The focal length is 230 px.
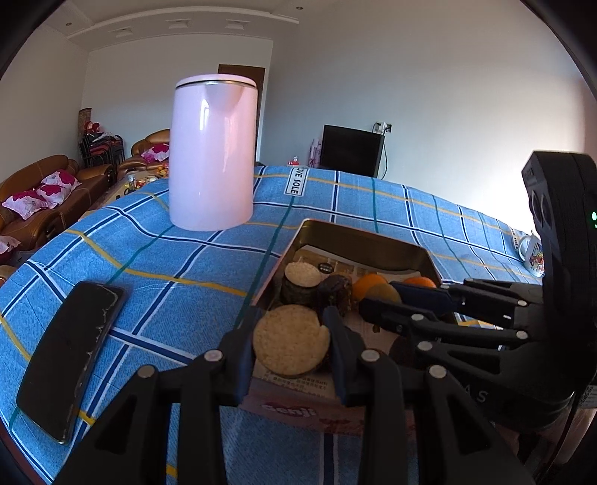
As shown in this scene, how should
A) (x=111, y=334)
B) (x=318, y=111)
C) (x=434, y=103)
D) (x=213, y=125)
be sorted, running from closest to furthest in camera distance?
(x=111, y=334) < (x=213, y=125) < (x=434, y=103) < (x=318, y=111)

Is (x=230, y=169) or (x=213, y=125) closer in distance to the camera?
(x=213, y=125)

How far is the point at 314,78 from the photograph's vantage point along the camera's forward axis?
2.192m

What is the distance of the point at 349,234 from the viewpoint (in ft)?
0.835

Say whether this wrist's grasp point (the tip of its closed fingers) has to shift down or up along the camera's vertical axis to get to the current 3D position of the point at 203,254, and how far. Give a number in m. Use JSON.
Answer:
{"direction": "up", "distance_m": 0.036}

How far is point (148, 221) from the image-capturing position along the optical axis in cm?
28.9

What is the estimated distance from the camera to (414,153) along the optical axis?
1354mm

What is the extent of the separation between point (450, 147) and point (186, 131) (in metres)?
1.523

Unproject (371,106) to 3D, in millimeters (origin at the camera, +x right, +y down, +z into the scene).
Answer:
(691, -1288, 1581)

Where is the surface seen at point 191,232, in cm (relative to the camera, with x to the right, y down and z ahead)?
(-13.8, -3.1, 29.3)

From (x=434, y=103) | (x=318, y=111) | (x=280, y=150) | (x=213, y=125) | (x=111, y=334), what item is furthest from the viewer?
(x=280, y=150)

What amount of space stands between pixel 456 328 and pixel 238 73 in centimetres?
460.9

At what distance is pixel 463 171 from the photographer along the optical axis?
1050 mm

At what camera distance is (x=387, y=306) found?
13.0cm

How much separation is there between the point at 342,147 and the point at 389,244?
183.3cm

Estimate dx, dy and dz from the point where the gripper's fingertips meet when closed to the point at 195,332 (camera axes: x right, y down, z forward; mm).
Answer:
(-74, 25, 27)

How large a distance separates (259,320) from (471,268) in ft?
1.255

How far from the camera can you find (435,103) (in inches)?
41.62

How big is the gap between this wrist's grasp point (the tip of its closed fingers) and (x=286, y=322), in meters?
0.035

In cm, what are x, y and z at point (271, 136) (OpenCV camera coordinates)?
(-34.6, -204.5, 353.7)

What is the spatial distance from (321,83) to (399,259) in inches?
108.07

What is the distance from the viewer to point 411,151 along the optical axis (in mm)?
1366

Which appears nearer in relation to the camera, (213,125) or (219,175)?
(213,125)

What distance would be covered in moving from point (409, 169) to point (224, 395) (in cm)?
176.3

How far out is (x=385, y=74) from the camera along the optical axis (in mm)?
1324

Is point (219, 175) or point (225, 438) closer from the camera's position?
point (225, 438)

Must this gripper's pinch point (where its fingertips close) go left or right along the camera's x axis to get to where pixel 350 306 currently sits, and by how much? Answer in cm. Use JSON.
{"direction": "right", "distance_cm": 5.2}
